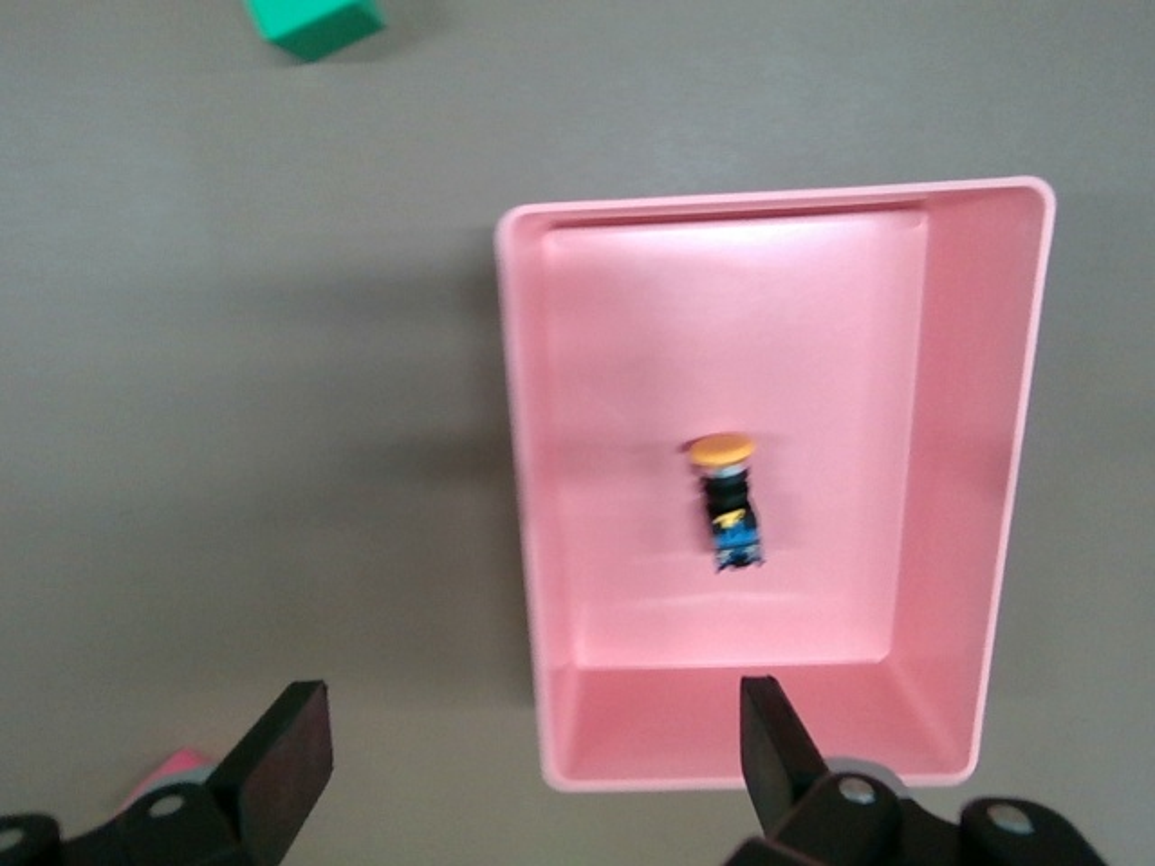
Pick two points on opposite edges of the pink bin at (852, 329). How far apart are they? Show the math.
Real span ≈ 24.8 cm
Edges: (520, 506), (1014, 479)
Span in the image = sqrt((1014 - 520)^2 + (506 - 479)^2) = 495 px
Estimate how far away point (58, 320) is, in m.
0.431
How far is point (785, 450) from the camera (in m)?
0.438
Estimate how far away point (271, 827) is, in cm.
12.1
